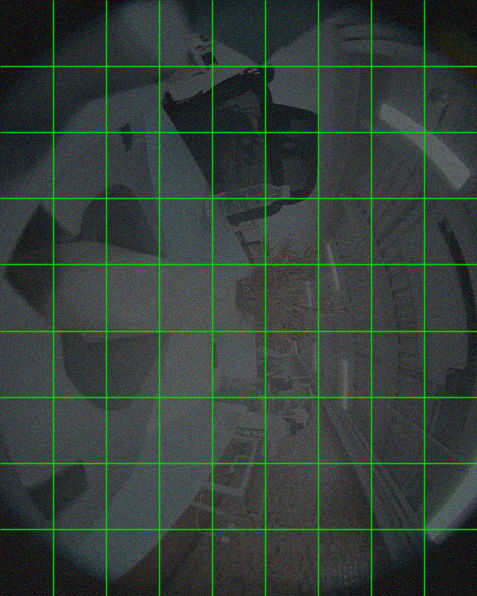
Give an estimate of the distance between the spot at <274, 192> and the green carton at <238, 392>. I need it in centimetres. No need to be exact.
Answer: Roughly 48 centimetres
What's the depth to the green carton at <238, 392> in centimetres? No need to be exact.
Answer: Roughly 24 centimetres
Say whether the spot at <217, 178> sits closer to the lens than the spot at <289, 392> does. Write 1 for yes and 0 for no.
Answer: 1
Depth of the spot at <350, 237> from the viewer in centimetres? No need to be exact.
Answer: Roughly 270 centimetres
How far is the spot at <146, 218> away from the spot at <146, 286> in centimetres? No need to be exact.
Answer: Roughly 4 centimetres
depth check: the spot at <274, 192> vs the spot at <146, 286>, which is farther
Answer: The spot at <274, 192>
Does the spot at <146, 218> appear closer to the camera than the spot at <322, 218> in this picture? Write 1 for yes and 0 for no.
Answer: 1
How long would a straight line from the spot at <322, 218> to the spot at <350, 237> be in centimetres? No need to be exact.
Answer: Roughly 86 centimetres
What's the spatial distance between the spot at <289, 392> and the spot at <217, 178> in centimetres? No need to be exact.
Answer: Roughly 537 centimetres
